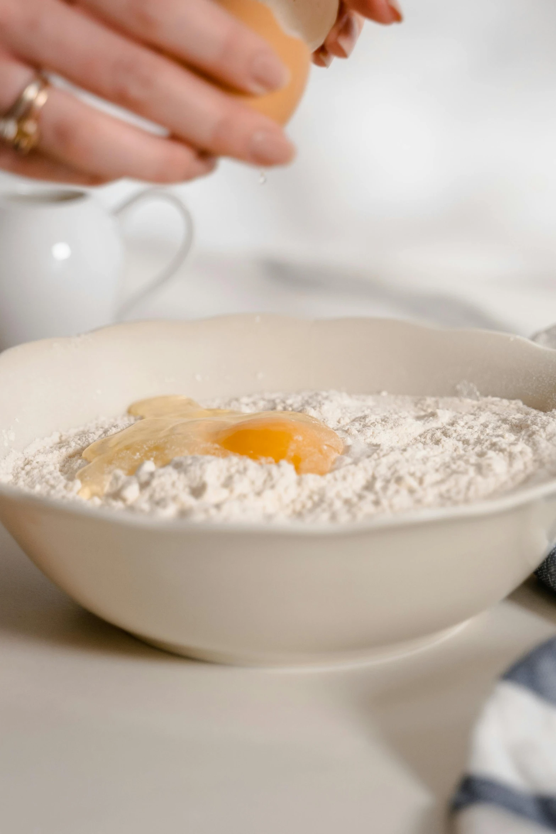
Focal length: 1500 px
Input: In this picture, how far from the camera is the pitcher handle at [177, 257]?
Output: 83.0 centimetres.
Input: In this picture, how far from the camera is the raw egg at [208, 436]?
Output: 49.1 centimetres.
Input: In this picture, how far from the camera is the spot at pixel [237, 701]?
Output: 44.2 centimetres.
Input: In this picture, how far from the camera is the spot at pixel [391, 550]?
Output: 41.7 centimetres.
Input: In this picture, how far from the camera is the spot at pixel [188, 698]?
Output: 44.5 centimetres.
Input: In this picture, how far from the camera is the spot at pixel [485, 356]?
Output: 59.0 centimetres.
